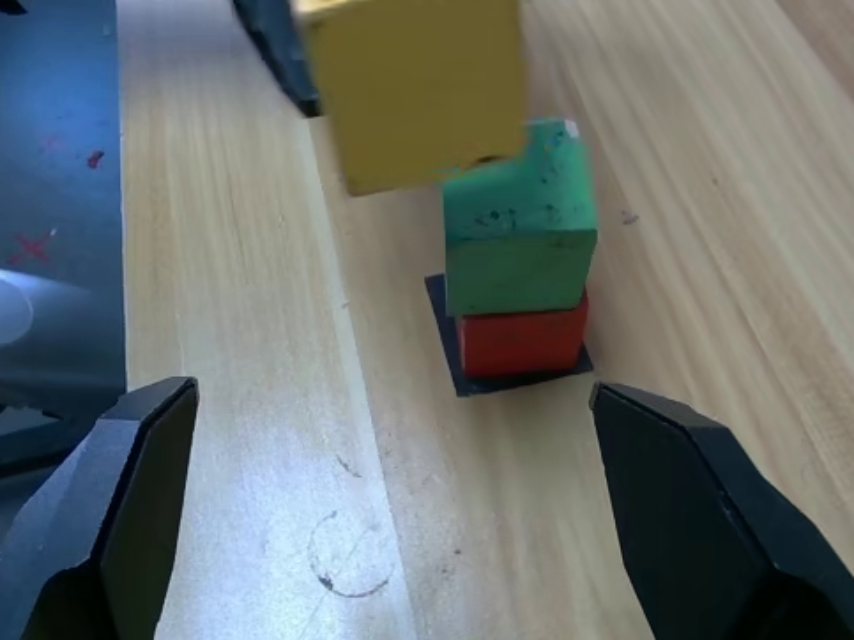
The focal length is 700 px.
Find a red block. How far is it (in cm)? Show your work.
Position in the image: (524, 342)
Edge pixels: (461, 354), (584, 329)
Size in the image = √((584 - 461)² + (354 - 329)²) = 126 px
Actual size ≈ 3.9 cm
Depth = focal length × actual size / size in the image = 700 × 3.9 / 126 = 21.7 cm
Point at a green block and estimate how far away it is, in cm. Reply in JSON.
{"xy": [522, 232], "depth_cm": 17.8}
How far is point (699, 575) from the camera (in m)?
0.091
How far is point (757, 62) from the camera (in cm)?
29.5
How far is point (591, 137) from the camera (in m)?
0.291
